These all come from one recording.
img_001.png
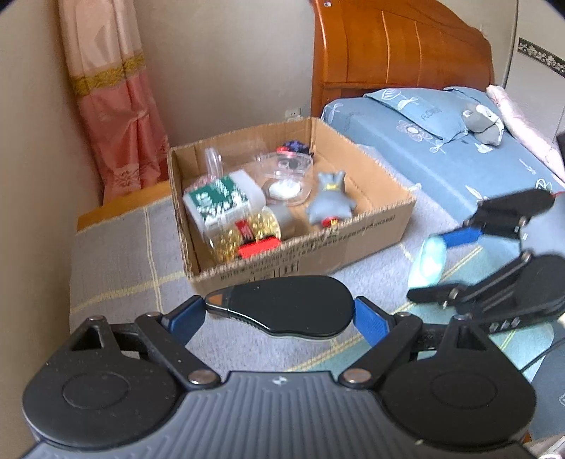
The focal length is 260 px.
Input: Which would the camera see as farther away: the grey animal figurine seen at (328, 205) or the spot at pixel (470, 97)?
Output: spot at pixel (470, 97)
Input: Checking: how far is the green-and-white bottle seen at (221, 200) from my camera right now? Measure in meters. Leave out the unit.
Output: 0.282
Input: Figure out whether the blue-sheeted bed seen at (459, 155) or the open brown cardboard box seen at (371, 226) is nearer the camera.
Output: open brown cardboard box
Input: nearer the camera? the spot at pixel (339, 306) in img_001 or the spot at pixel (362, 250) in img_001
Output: spot at pixel (339, 306) in img_001
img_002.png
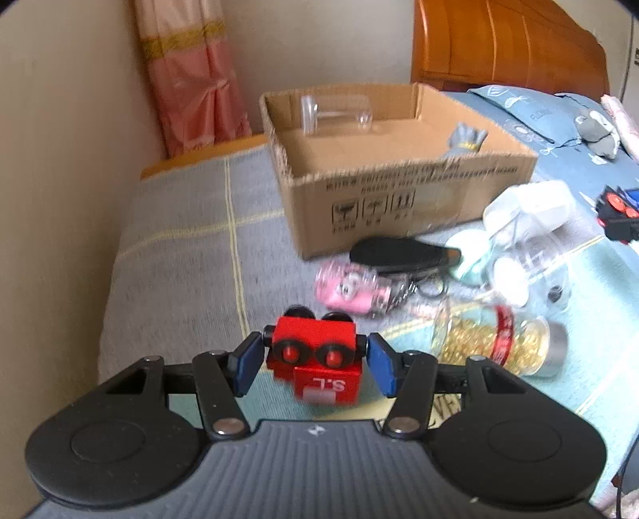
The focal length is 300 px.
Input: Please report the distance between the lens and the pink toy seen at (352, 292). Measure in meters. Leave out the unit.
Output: 0.196
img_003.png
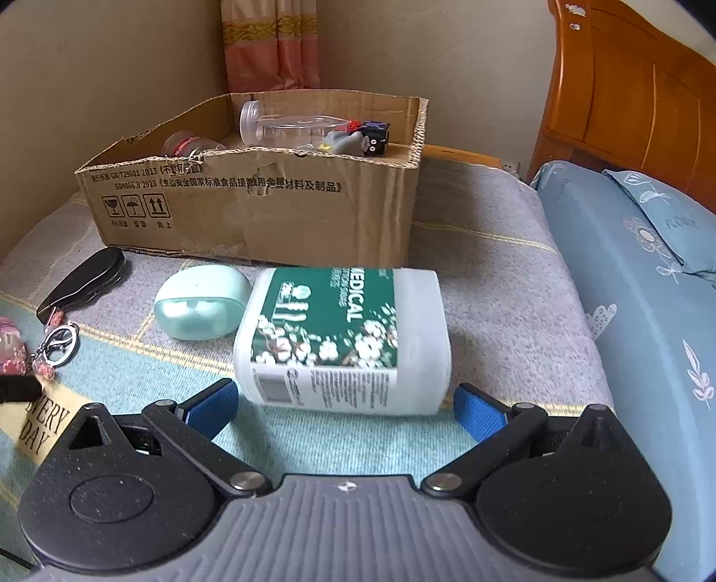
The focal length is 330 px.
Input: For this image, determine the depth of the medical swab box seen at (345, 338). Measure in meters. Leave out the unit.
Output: 0.121
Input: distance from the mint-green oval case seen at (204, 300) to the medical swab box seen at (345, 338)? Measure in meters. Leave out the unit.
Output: 0.086
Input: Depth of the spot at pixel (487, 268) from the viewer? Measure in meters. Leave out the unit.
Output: 0.218
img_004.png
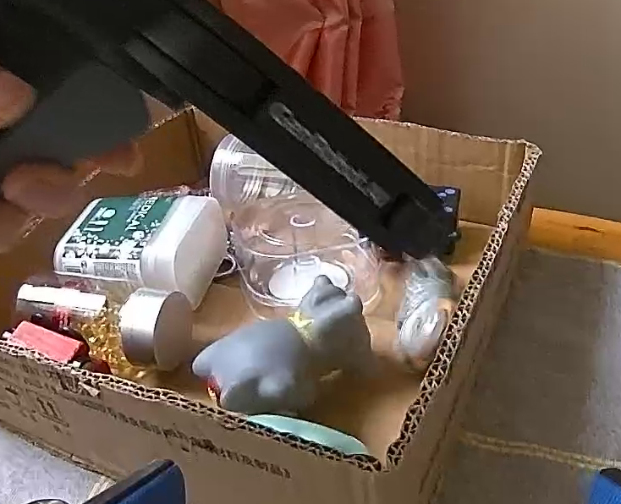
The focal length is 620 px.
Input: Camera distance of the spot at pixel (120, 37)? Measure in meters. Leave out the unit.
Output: 0.120
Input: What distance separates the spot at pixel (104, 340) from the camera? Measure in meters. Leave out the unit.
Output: 0.285
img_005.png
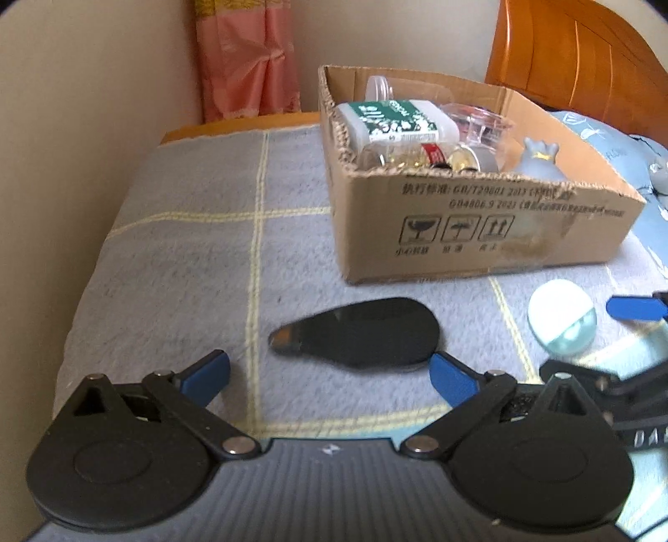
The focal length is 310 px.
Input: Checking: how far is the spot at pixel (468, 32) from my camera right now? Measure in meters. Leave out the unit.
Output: 0.747
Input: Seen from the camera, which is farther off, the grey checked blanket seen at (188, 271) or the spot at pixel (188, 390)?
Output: grey checked blanket seen at (188, 271)
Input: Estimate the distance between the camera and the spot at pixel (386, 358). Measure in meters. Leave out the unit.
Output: 0.141
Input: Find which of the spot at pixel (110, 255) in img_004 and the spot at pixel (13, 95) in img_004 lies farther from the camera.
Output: spot at pixel (110, 255) in img_004
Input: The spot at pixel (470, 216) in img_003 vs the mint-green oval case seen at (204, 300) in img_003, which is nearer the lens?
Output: mint-green oval case seen at (204, 300) in img_003
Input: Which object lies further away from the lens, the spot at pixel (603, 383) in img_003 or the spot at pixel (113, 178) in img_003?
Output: spot at pixel (113, 178) in img_003
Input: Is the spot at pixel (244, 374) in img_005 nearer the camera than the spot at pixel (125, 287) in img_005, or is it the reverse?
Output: spot at pixel (244, 374) in img_005
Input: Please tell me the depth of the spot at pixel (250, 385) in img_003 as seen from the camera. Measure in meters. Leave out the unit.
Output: 0.125
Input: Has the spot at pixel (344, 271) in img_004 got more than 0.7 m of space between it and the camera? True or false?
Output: false
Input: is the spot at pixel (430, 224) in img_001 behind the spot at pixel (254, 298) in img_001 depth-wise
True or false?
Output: true
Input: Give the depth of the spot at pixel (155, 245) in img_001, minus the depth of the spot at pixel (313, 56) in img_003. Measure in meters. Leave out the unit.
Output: -0.363
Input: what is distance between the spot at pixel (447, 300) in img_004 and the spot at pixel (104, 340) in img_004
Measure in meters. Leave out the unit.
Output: 0.166
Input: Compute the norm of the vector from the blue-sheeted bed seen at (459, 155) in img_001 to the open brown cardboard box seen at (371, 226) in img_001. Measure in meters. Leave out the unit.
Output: 0.753
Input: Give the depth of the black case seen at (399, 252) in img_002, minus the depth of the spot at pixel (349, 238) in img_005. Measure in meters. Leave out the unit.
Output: 0.066
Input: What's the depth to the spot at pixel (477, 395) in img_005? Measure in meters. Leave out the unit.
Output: 0.079
